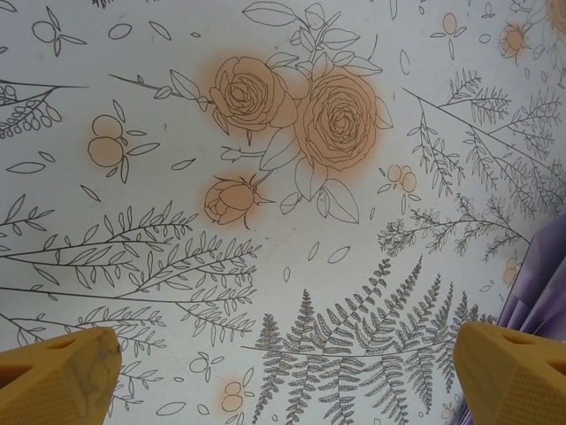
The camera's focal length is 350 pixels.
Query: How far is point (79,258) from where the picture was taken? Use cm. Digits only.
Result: 11.2
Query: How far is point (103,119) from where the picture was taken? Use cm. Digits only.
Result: 10.9
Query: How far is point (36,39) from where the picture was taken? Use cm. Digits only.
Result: 9.9
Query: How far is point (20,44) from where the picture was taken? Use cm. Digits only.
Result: 9.8
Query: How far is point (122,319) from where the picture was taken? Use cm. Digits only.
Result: 12.0
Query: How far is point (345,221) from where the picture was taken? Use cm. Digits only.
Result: 15.4
